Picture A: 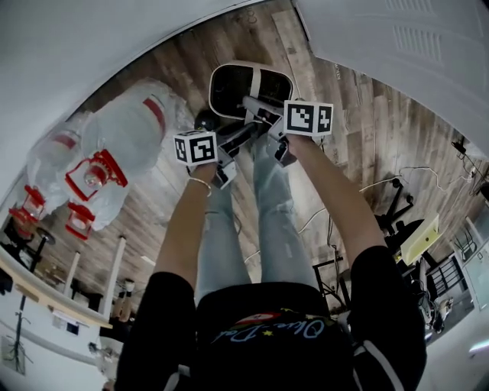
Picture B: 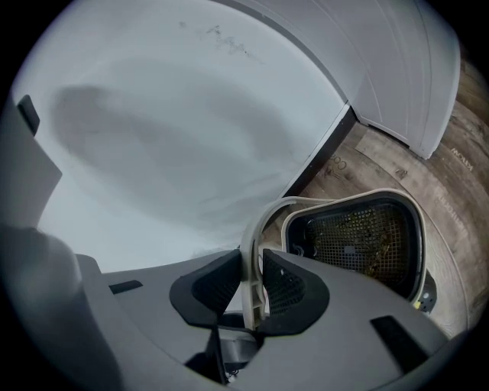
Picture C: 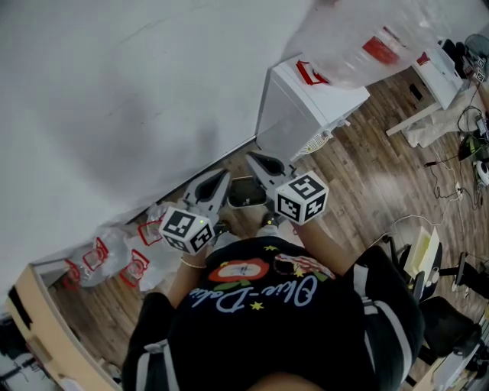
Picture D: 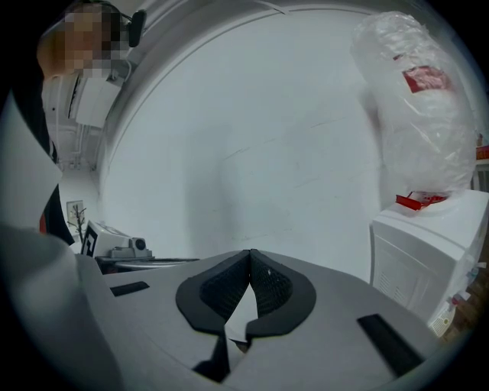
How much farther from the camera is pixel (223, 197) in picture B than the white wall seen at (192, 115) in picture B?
20 centimetres
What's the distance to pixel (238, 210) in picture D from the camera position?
39 centimetres
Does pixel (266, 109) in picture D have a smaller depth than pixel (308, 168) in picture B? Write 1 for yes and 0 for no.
1
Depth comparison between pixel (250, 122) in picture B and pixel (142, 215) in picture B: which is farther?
Pixel (142, 215) in picture B
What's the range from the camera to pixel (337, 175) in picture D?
28 centimetres
